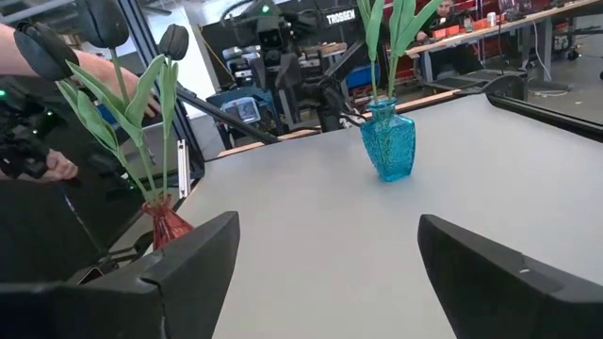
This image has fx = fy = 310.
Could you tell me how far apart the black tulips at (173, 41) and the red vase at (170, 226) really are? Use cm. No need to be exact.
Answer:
Measured in 3D, the distance from the black tulips at (173, 41) to the red vase at (170, 226) is 25 centimetres.
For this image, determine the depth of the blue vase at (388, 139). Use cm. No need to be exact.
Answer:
The distance from the camera to the blue vase at (388, 139) is 47 centimetres.
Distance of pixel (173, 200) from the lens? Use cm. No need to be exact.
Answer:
In this image, the depth of pixel (173, 200) is roughly 69 centimetres.
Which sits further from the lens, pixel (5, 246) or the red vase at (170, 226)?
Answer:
Between the red vase at (170, 226) and pixel (5, 246), the object deeper in the scene is pixel (5, 246).
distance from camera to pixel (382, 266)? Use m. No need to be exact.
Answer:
The z-distance from the camera to pixel (382, 266) is 0.34 metres.
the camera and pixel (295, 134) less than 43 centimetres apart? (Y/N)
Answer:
N
